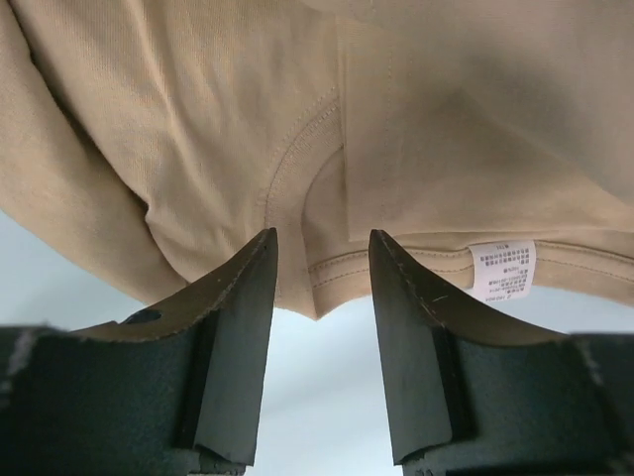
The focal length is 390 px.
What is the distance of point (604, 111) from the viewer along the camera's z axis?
135 millimetres

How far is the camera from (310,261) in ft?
0.61

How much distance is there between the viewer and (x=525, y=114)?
13.5 cm

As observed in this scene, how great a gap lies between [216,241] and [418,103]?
10.0 centimetres

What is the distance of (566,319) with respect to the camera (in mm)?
204

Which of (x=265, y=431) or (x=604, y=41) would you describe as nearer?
(x=604, y=41)

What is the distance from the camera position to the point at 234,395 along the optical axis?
8.4 centimetres

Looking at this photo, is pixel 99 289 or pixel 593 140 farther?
pixel 99 289

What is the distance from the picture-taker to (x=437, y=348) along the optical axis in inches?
2.57

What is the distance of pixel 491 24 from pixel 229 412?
127 millimetres

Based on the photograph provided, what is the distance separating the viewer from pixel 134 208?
0.502ft

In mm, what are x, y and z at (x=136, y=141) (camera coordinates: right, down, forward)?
(-69, -37, 143)

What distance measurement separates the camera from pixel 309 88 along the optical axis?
0.15 metres

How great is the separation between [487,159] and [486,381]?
12.3cm

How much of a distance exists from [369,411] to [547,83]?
0.21 metres

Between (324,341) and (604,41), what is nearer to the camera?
(604,41)

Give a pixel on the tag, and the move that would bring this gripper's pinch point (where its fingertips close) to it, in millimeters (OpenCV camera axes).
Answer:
[502,268], offset (83, -4, 24)

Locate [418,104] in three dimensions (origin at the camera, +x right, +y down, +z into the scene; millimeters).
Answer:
(36, -50, 143)
